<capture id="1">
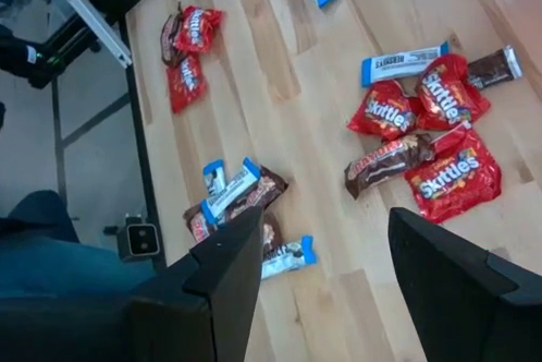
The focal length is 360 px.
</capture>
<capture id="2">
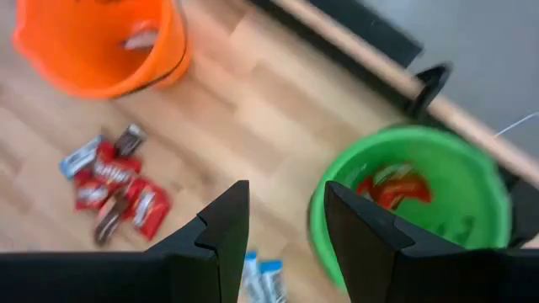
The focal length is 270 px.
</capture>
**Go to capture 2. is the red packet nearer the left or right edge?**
left

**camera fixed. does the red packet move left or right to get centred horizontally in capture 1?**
left

